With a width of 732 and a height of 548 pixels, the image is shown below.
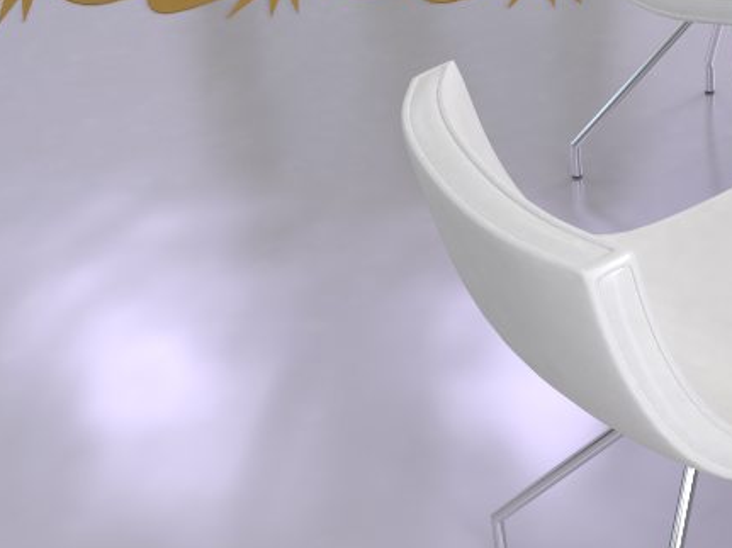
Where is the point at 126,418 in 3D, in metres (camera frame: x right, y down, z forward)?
(-0.41, 0.25, 2.67)

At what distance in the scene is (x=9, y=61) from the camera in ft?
13.3

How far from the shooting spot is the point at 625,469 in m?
2.36

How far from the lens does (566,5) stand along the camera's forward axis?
12.8 ft

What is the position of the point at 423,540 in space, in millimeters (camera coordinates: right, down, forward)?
(88, 407, 2296)

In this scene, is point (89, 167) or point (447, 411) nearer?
point (447, 411)

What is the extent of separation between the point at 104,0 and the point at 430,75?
2.67 m

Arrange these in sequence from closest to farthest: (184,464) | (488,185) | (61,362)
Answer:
(488,185)
(184,464)
(61,362)

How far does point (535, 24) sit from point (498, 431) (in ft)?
5.34

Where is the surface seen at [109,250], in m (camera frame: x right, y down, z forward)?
(-0.52, -0.05, 3.17)

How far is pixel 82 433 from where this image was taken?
2.66 m

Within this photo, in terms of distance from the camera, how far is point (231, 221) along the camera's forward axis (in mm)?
3197

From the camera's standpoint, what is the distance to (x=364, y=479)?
2439 millimetres

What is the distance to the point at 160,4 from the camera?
4.24 metres

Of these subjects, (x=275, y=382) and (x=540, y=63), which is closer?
(x=275, y=382)

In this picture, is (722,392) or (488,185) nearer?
(488,185)

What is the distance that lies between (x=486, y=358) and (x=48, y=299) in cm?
91

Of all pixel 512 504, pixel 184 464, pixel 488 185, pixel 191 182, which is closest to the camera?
pixel 488 185

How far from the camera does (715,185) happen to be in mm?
3050

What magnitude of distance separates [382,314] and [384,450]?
40cm

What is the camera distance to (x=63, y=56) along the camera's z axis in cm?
403

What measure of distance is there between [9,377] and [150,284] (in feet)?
1.13

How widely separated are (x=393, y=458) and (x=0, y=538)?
24.6 inches
